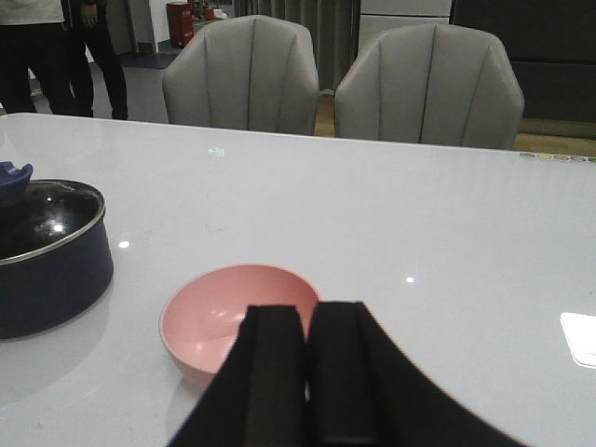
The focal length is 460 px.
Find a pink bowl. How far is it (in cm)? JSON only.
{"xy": [201, 318], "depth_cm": 40.9}
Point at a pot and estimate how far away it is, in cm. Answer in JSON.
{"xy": [57, 265], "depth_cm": 41.7}
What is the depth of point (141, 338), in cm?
43.4
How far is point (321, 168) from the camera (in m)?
0.787
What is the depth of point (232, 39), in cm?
136.7
